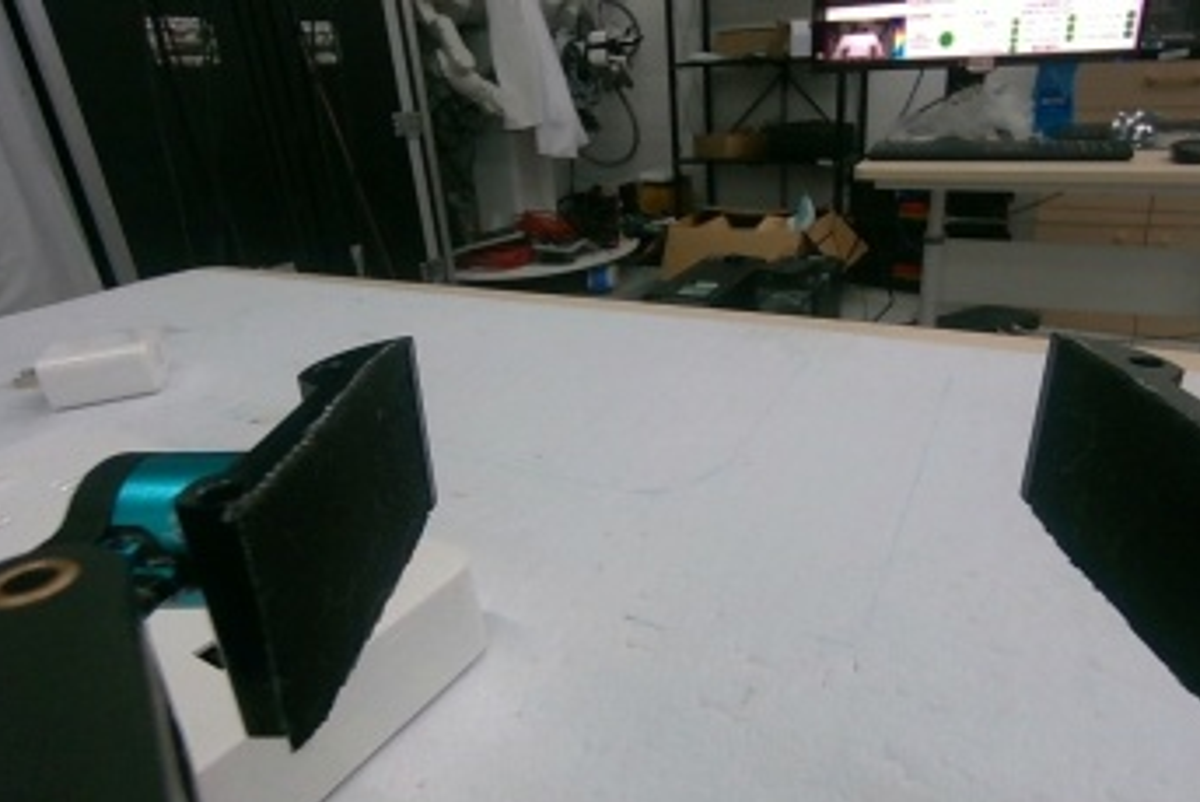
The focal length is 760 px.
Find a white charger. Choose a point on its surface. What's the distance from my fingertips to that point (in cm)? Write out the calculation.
Where the fingertips would meet: at (727, 463), depth: about 11.2 cm
White charger: at (99, 369), depth: about 39.4 cm
Forward = object depth - fingertip depth = 39.4 - 11.2 = 28.2 cm
Right of the fingertips: about -30.5 cm
Down from the fingertips: about -3.2 cm
Total distance = sqrt(forward^2 + right^2 + down^2) = sqrt(28.2^2 + (-30.5)^2 + (-3.2)^2) = 41.7 cm
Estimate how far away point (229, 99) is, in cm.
151.6
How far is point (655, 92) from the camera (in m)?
3.35
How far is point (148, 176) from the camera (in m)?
1.46
